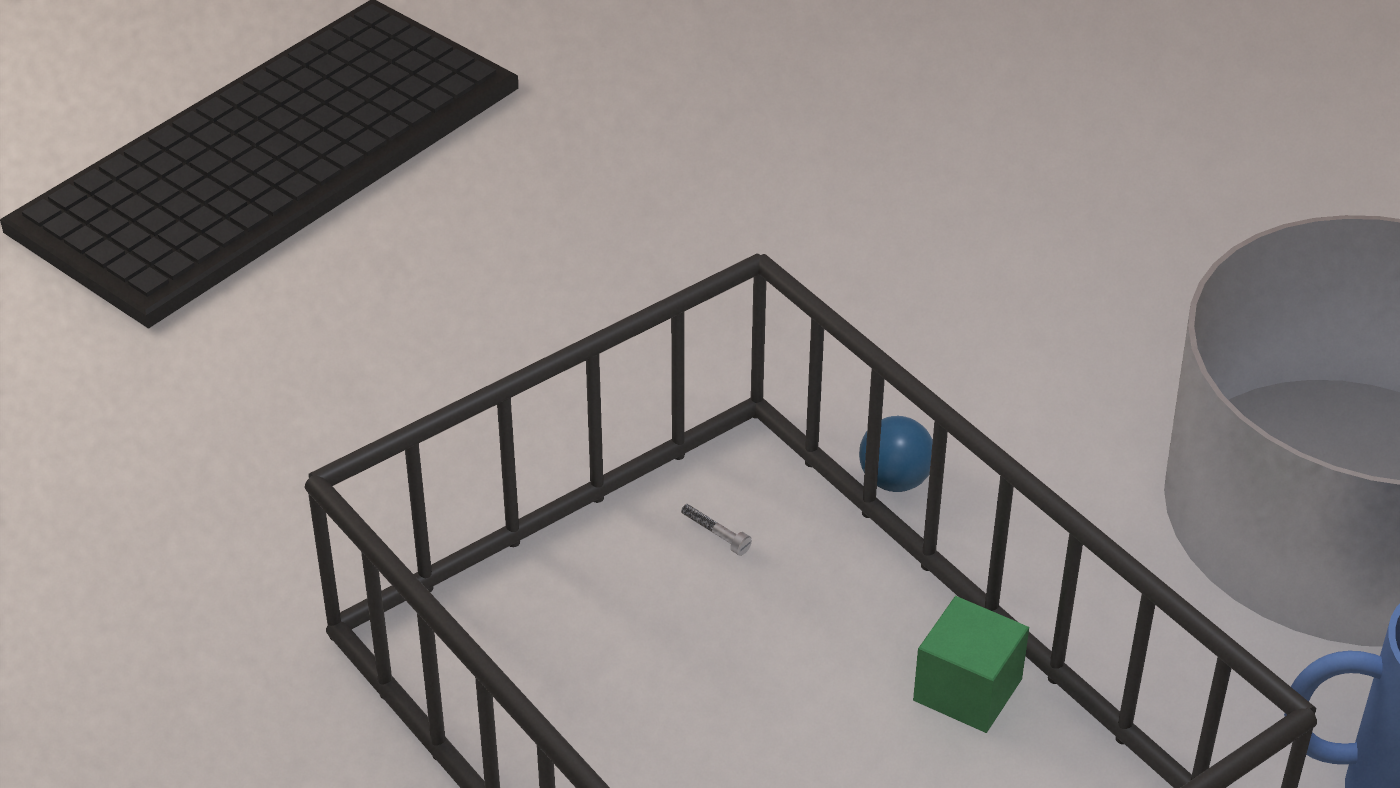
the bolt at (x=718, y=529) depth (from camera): 1.28 m
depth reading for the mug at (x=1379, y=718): 1.12 m
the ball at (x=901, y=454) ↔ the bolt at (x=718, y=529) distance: 0.10 m
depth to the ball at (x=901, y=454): 1.29 m
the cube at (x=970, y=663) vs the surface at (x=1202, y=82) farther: The surface at (x=1202, y=82)
